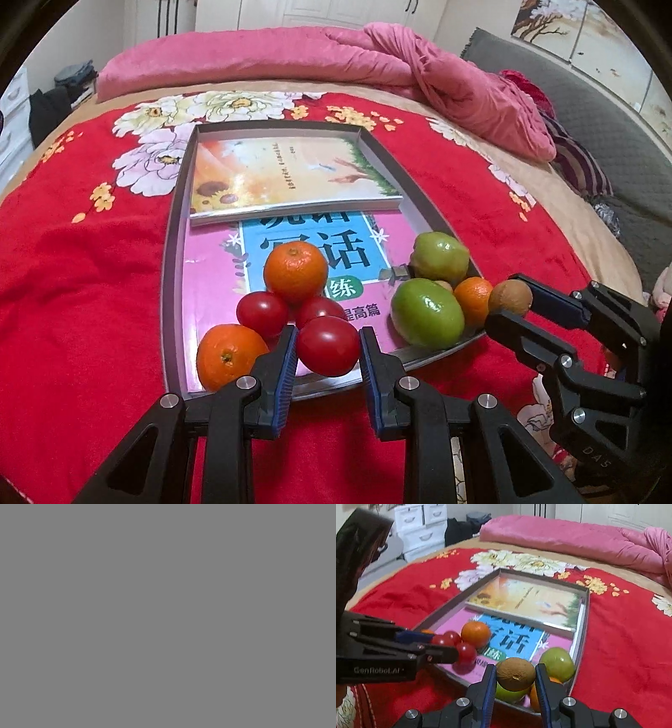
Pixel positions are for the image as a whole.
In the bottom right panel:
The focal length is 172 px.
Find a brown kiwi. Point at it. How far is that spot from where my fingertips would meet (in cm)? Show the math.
Where the fingertips would meet: pixel (518, 671), depth ≈ 12.9 cm
Brown kiwi: pixel (516, 674), depth ≈ 10.9 cm
Ahead = object depth - fingertip depth = 10.9 - 12.9 = -2.0 cm
Right of the fingertips ≈ -0.2 cm
Down from the fingertips ≈ -0.4 cm
Straight-line distance = sqrt(ahead^2 + right^2 + down^2) = sqrt((-2.0)^2 + (-0.2)^2 + (-0.4)^2) = 2.0 cm
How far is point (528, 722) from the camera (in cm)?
15.7
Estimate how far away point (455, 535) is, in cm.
146.3
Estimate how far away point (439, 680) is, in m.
0.194
